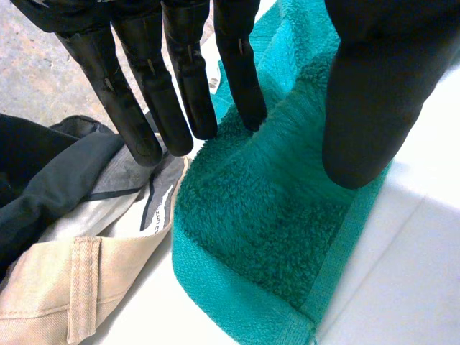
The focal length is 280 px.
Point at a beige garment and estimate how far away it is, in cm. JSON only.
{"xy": [66, 284], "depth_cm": 14.1}
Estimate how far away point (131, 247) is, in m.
0.154
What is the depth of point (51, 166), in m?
0.215
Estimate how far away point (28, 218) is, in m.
0.175
